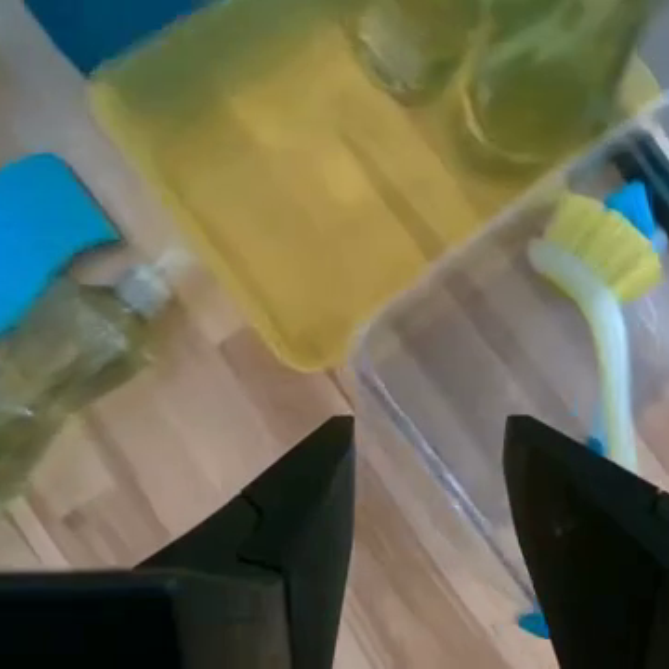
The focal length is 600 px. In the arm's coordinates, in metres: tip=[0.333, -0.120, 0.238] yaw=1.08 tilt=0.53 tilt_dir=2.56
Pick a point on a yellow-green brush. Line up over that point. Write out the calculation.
Yellow-green brush: pixel (606, 316)
Spot straight below the gripper: (377, 435)
Gap right in the image ≈ 0.106 m
Gap up in the image ≈ 0.056 m
Image right, in the arm's axes = (cos(yaw), sin(yaw)) = (cos(1.08), sin(1.08)) = (0.471, 0.882)
Image up, in the arm's axes = (-sin(yaw), cos(yaw)) = (-0.882, 0.471)
Move = gap right * image right + gap up * image up = 0.106 * (0.471, 0.882) + 0.056 * (-0.882, 0.471) = (0.001, 0.120) m
Goal = tip + move = (0.333, -0.120) + (0.001, 0.120) = (0.334, 0.000) m
Length of the move = sqrt(0.001^2 + 0.120^2) = 0.120 m
Lined up already (within 0.02 m)? 0.120 >= 0.02, so no
